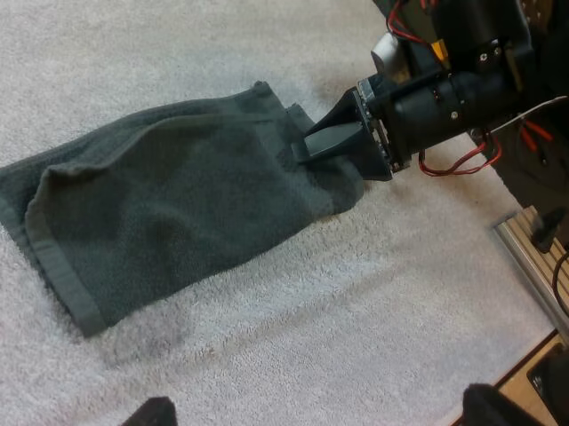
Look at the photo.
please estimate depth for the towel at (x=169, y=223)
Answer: 364 millimeters
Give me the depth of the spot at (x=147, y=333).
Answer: 326 millimeters
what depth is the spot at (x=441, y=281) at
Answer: 491 millimeters
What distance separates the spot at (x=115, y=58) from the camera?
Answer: 403 millimeters
